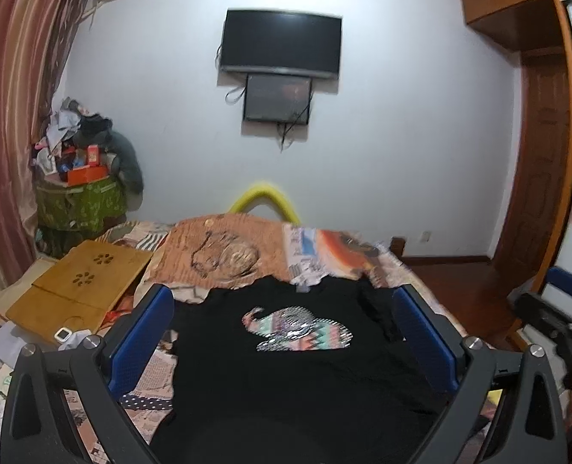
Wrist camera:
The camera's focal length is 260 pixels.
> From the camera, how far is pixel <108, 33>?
114.8 centimeters.
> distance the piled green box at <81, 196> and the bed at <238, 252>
111.0 centimeters.
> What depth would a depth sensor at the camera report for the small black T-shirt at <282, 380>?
34.8 centimeters.
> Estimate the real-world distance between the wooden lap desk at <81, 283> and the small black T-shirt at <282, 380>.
66.3 centimeters.
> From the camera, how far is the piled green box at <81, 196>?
116.4 centimeters.
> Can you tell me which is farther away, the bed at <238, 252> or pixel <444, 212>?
Pixel <444, 212>.
